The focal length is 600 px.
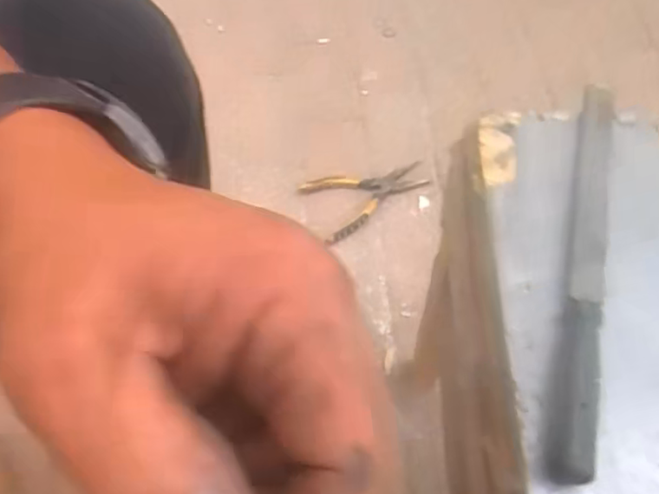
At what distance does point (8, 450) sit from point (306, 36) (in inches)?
31.62

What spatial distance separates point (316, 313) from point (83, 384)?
0.049 m

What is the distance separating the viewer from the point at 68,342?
119 millimetres

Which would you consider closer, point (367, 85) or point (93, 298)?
point (93, 298)

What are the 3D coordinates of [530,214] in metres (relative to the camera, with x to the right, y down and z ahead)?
(0.106, -0.017, 0.316)

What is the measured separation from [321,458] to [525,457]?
0.529 ft

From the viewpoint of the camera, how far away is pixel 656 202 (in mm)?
320

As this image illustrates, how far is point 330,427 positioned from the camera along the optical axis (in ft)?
0.411

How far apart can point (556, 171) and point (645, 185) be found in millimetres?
47

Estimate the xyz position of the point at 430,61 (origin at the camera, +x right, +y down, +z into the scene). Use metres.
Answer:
(0.169, -0.309, 1.004)

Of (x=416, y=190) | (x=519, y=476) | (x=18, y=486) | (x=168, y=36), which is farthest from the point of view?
(x=416, y=190)

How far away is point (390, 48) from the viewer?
102.4 cm

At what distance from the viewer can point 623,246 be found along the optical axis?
0.304 m

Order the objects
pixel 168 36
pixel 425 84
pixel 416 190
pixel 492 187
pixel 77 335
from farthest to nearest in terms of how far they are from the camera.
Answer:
1. pixel 425 84
2. pixel 416 190
3. pixel 168 36
4. pixel 492 187
5. pixel 77 335

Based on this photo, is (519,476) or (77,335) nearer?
(77,335)

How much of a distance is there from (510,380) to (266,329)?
18.0 centimetres

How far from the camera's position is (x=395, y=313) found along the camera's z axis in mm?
778

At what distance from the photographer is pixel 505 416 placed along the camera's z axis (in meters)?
0.272

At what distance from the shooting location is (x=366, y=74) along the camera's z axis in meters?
1.002

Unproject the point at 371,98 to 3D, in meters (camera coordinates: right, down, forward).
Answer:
(0.069, -0.244, 0.985)

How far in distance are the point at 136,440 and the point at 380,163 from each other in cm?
82.4

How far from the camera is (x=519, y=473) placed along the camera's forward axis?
254mm

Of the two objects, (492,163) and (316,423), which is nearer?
(316,423)
